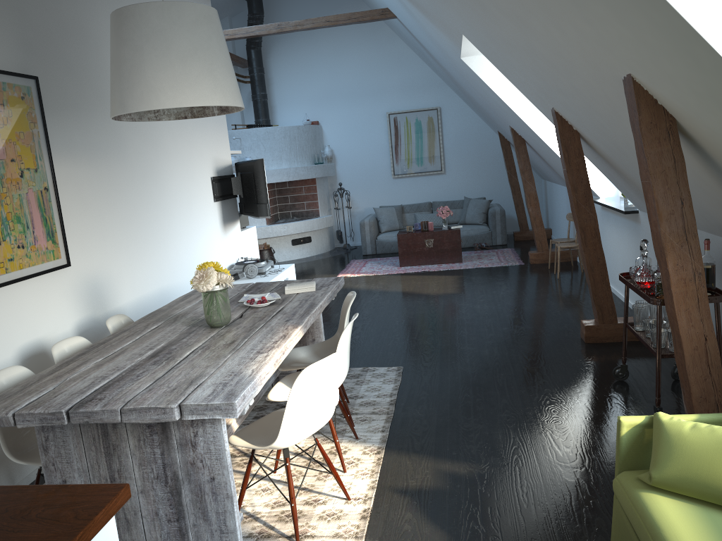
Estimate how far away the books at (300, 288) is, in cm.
429.8
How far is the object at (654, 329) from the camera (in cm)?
365.9
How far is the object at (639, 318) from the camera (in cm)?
391.1
